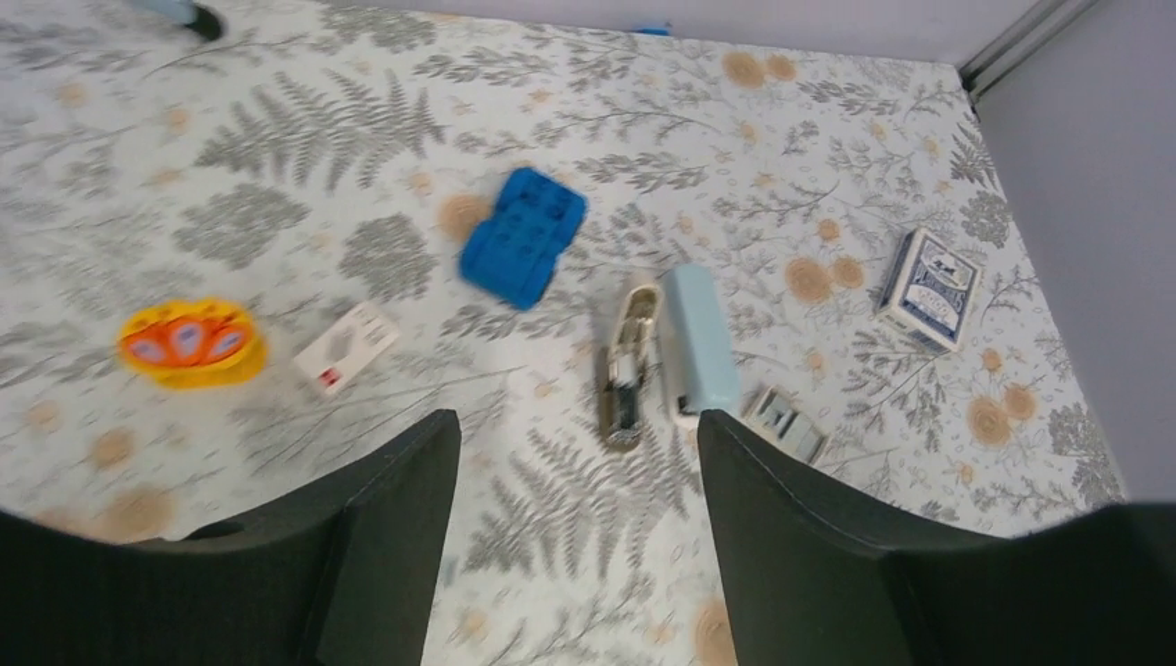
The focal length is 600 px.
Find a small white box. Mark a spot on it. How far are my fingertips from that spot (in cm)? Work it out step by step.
Where the fingertips would meet: at (582, 414), depth ≈ 14.9 cm
Small white box: at (332, 360), depth ≈ 33.9 cm
Ahead = object depth - fingertip depth = 33.9 - 14.9 = 19.0 cm
Right of the fingertips ≈ -14.5 cm
Down from the fingertips ≈ -0.7 cm
Total distance = √(ahead² + right² + down²) = √(19.0² + (-14.5)² + (-0.7)²) = 23.9 cm
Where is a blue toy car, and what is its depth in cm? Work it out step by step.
Location: (516, 243)
Opposite edges: (489, 218), (558, 257)
Apparent size = √((558 - 489)² + (257 - 218)²) = 79 px
Real size ≈ 5.0 cm
Depth = focal length · real size / apparent size = 600 · 5.0 / 79 = 38.0 cm
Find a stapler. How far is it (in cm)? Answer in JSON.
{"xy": [699, 373], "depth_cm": 35.7}
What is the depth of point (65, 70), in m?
0.370
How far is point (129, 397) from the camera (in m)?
0.321
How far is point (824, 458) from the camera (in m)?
0.420
